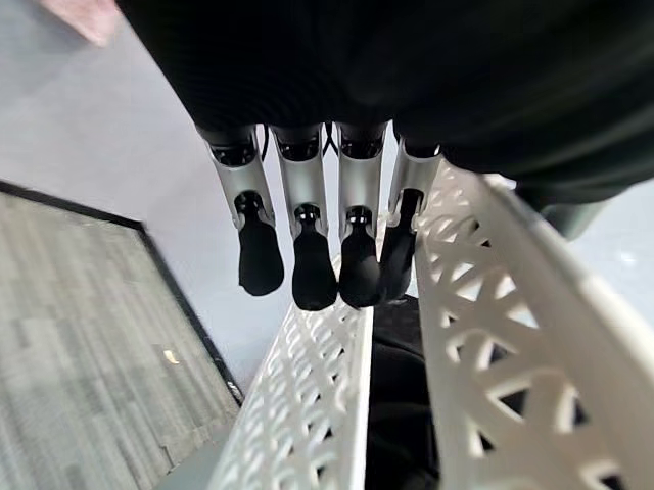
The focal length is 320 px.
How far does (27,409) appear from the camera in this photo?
0.659 metres

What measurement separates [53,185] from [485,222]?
142.5 centimetres

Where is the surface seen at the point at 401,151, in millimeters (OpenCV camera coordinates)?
(21, -34, 95)

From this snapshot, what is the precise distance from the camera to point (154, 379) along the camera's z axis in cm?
94.6

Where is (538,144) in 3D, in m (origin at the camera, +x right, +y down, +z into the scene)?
(0.039, -0.022, 0.060)

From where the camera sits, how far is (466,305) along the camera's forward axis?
85 millimetres

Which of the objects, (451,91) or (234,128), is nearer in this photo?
(451,91)

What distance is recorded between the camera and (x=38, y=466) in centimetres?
60.9

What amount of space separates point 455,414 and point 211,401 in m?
1.130

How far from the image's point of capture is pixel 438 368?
0.272 feet

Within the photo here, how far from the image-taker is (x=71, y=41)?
0.842 metres

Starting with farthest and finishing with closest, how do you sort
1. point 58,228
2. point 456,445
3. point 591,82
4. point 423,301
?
point 58,228, point 423,301, point 456,445, point 591,82

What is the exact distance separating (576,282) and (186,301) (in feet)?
4.496

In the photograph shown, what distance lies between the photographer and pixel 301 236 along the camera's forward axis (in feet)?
0.372

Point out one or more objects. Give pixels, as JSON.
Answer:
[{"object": "lattice wall", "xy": [306, 409]}]

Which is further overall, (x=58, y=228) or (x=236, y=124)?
(x=58, y=228)

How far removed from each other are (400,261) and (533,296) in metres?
0.048

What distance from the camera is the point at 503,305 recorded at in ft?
0.250
